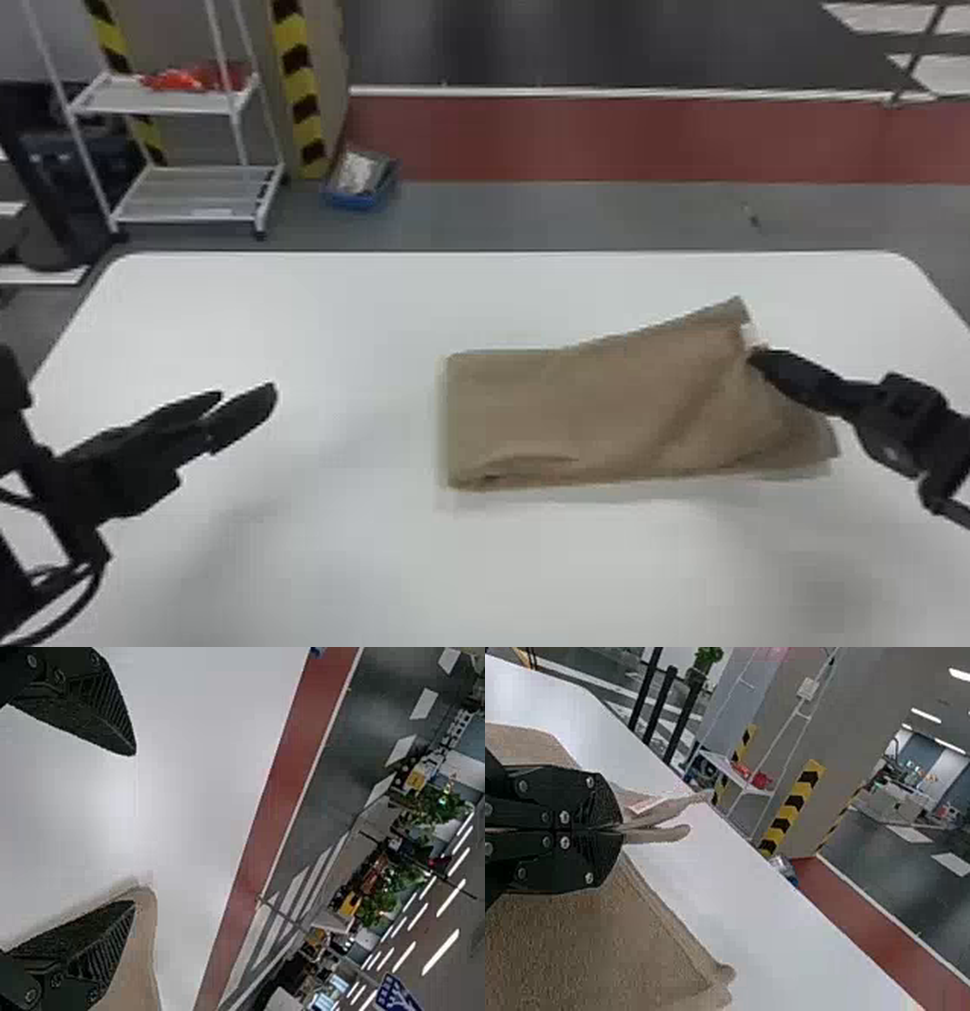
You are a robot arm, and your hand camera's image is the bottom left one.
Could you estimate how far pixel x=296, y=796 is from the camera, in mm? Pixel x=296, y=796 sits about 3072 mm away.
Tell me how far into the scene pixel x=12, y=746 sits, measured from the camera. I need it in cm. Approximately 22.0 cm.
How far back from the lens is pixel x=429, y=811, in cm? It's roughly 792.5 cm from the lens.
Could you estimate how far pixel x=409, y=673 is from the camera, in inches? It's 163.6 in away.
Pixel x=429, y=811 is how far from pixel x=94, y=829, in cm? roughly 902.3 cm
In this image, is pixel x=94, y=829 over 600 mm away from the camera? No.
